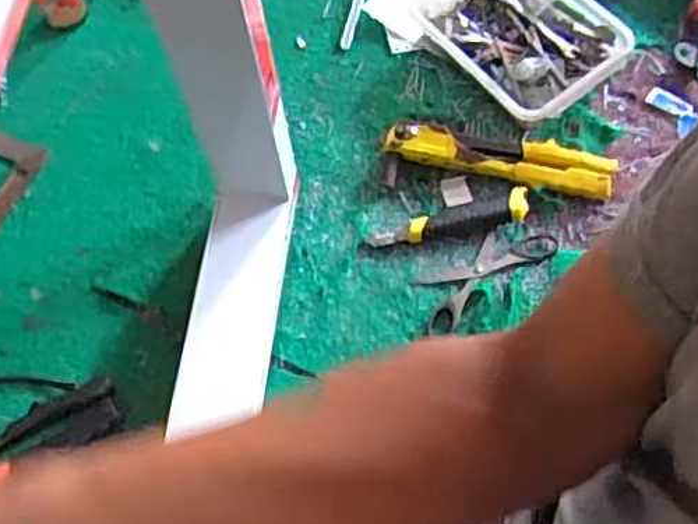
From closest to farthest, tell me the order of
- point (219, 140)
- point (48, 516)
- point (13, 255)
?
point (48, 516), point (219, 140), point (13, 255)

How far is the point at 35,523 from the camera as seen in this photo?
1.134ft

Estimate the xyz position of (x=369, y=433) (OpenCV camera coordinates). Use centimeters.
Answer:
(0.9, 7.3, 35.1)

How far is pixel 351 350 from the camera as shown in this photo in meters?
0.83

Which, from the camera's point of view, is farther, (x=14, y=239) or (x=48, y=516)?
(x=14, y=239)

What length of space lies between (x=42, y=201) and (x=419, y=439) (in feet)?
2.26

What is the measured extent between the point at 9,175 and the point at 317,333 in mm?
402

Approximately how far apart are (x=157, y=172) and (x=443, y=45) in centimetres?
35.4

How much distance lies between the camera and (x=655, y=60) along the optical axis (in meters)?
0.92

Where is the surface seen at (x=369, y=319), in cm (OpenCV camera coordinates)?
(2.1, 5.7, 82.0)

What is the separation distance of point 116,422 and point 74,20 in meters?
0.51

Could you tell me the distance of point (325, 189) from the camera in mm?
895

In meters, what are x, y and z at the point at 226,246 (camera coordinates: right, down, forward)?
(-0.124, -0.016, 0.845)

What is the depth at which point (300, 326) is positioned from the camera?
0.82 m

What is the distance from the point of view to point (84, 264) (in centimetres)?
87.5

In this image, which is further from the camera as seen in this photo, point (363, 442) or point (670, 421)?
point (363, 442)

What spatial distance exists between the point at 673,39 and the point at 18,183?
78.2 centimetres

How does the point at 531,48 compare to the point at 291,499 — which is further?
the point at 531,48

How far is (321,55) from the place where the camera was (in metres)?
0.99

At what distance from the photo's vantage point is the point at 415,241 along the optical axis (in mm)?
843

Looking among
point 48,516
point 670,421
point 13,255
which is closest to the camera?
point 670,421

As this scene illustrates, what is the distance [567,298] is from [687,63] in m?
0.68

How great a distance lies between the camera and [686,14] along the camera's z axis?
0.93 metres
